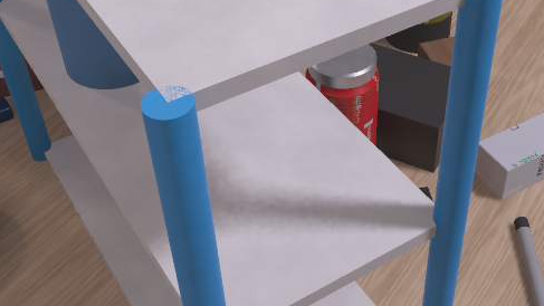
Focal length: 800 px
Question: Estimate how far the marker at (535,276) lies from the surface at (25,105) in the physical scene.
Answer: 470 millimeters

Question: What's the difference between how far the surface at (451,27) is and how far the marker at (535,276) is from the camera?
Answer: 280 millimeters

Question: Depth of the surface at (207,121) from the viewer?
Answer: 553 millimeters

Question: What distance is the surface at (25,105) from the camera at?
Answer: 743 millimeters

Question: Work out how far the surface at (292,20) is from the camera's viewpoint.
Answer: 346 millimeters

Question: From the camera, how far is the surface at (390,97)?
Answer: 743 millimeters

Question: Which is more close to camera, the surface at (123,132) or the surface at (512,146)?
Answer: the surface at (123,132)

